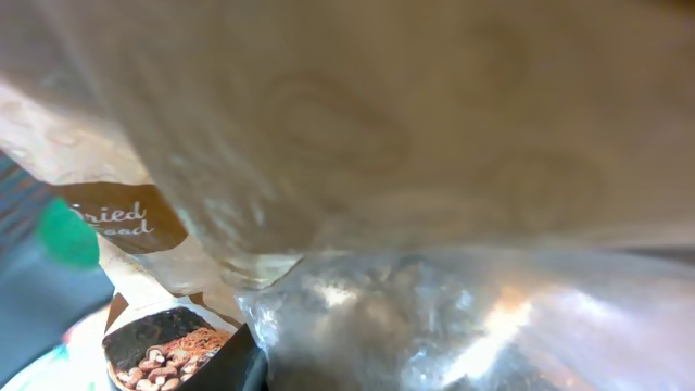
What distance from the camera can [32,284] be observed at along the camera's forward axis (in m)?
0.336

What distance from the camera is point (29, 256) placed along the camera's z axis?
0.336 meters

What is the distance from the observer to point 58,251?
1.123 ft

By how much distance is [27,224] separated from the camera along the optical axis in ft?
1.043

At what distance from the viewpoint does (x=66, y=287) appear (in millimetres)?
344

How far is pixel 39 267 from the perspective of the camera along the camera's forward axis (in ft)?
1.114

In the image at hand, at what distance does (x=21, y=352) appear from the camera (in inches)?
12.64

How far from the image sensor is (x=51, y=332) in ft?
1.086
